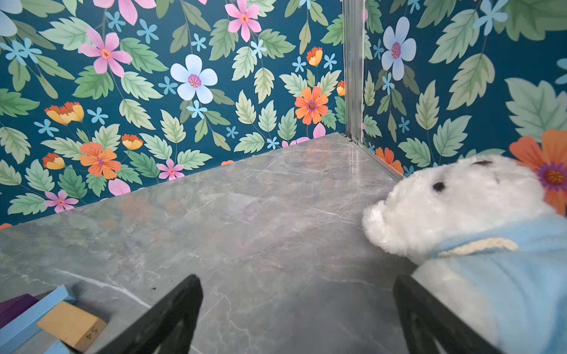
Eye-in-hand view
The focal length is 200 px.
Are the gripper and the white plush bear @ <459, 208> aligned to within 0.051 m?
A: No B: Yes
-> A: No
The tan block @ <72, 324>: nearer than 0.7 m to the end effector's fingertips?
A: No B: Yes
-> B: Yes
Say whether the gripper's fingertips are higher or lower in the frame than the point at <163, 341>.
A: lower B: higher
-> B: higher
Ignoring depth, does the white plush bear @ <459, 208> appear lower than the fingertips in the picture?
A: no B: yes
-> A: no
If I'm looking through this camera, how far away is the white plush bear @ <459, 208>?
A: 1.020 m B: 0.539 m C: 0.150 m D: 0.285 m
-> C: 0.150 m
